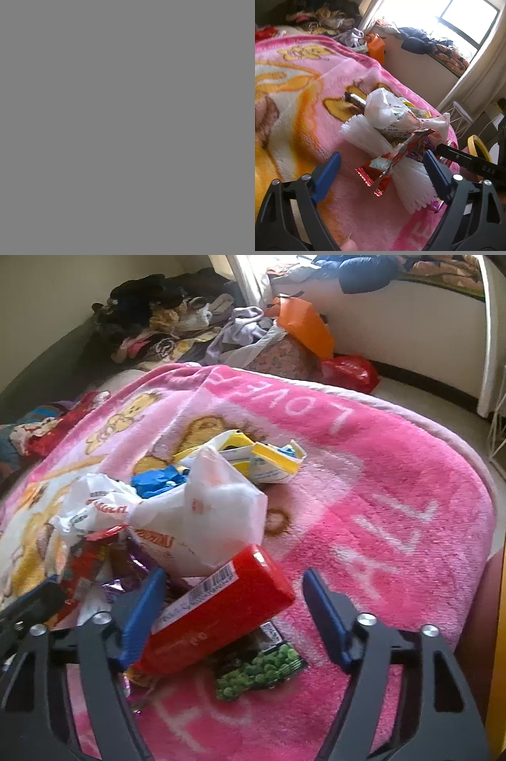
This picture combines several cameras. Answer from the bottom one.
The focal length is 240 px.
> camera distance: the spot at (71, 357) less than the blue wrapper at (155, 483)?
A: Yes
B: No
B
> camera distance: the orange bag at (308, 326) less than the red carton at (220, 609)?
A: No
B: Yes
A
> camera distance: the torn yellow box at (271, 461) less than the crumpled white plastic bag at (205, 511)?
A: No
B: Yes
A
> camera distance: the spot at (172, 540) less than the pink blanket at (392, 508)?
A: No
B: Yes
B
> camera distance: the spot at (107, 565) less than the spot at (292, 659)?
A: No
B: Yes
A
